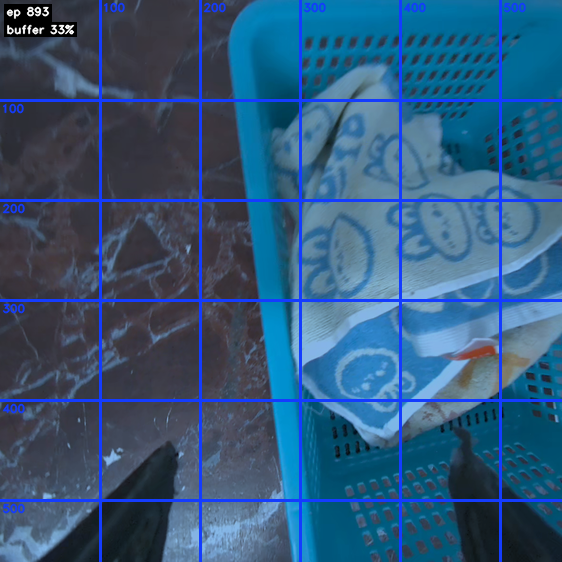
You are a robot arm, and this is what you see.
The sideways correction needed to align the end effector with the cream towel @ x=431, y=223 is 9 cm right.
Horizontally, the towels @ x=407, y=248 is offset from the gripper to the right.
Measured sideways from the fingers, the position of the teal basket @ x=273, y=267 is 2 cm left.
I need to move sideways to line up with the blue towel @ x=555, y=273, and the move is 19 cm right.
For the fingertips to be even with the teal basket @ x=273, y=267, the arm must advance 11 cm.
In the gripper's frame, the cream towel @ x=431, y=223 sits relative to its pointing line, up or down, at 2 cm up.
